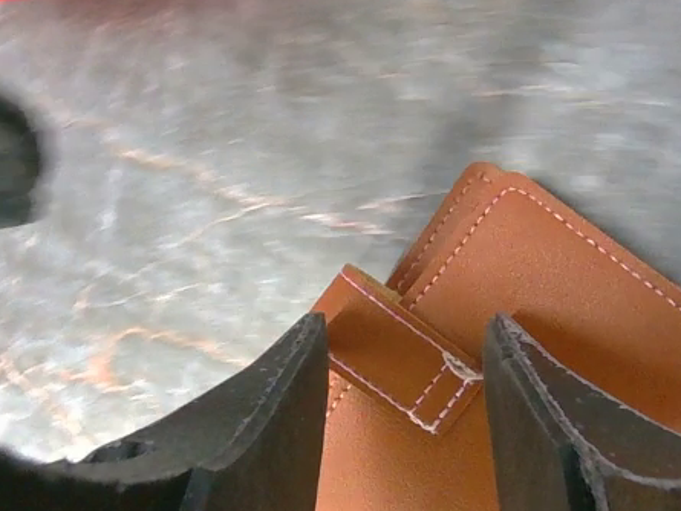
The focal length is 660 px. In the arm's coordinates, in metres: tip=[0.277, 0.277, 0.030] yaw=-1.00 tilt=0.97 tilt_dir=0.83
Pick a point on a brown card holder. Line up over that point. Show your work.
Brown card holder: at (508, 256)
Where the gripper would land: (412, 324)
Offset right in the picture ≈ 0.021 m
Offset up in the picture ≈ 0.016 m
Picture right, in the arm's axes = (cos(yaw), sin(yaw)) = (cos(-1.00), sin(-1.00)) = (0.540, -0.841)
Picture up, in the arm's axes = (-sin(yaw), cos(yaw)) = (0.841, 0.540)
Move = offset right * picture right + offset up * picture up = 0.021 * (0.540, -0.841) + 0.016 * (0.841, 0.540) = (0.025, -0.009) m
Target = tip + move = (0.277, 0.277) + (0.025, -0.009) = (0.302, 0.268) m
Distance to move = sqrt(0.025^2 + (-0.009)^2) = 0.027 m
Lined up before moving (within 0.02 m)? 0.027 >= 0.02, so no
